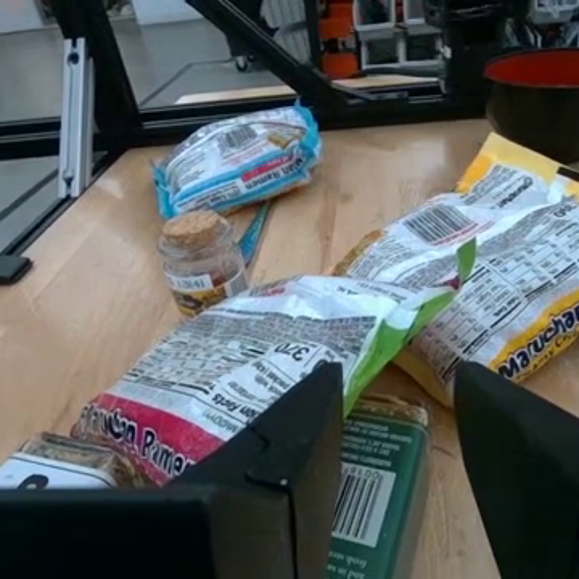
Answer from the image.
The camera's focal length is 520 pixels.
> How far ahead of the fingertips, in the direction they point, is the red bowl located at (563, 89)? Measure in inches.
Around 11.0 inches to go.
> which direction should the robot hand go, and how much, to face the red bowl straight on
Measure in inches.
5.3 inches right and 2.4 inches up should do it.
> Which way is the green-edged snack bag located at (309, 320) from the gripper, left or right?
Left, as far as I can tell.
> Measure the gap from the fingertips to the yellow ramen packet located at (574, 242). Measure in inches.
It's 6.0 inches.
> How much more forward travel do the fingers need to be level with the green-edged snack bag located at (309, 320)? Measure in inches.
2.4 inches.
